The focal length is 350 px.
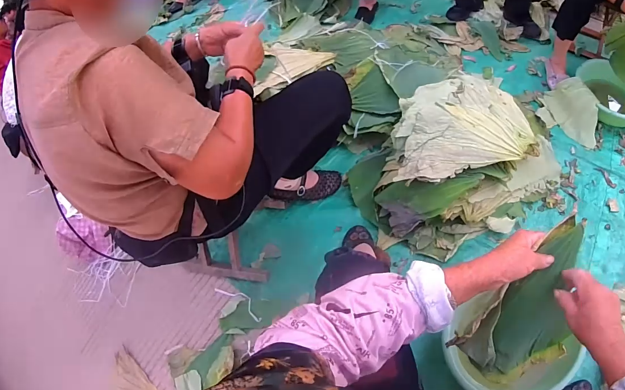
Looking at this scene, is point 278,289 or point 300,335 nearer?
point 300,335

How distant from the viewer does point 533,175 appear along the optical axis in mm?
879

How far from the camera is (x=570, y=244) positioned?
374 millimetres

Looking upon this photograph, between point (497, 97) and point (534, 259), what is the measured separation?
69.9cm

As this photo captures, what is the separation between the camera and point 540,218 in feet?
2.798

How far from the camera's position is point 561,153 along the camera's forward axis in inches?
35.77

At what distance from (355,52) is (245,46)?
678mm

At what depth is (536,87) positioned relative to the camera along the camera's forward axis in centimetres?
111.0

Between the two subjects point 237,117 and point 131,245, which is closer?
point 237,117

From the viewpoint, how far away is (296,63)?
902 mm

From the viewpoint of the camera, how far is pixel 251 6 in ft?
6.550

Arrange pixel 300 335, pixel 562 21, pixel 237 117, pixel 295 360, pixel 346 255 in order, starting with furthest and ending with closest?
pixel 562 21, pixel 237 117, pixel 346 255, pixel 300 335, pixel 295 360

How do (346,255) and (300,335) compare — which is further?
(346,255)

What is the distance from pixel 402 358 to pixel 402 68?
1042 mm

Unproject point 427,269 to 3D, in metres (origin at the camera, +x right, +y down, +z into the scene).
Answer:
(0.136, 0.092, 0.398)

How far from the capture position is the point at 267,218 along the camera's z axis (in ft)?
3.591

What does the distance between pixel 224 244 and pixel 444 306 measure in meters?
0.834

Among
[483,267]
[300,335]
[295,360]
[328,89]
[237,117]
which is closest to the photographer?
[295,360]

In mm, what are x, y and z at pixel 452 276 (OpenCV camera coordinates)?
(163, 100, 383)

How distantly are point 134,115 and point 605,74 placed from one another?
1454 mm

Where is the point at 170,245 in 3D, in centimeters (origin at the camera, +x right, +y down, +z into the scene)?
(-29.6, 10.6, 67.9)

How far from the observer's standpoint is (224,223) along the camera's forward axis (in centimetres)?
66.4

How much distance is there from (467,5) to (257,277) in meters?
1.482
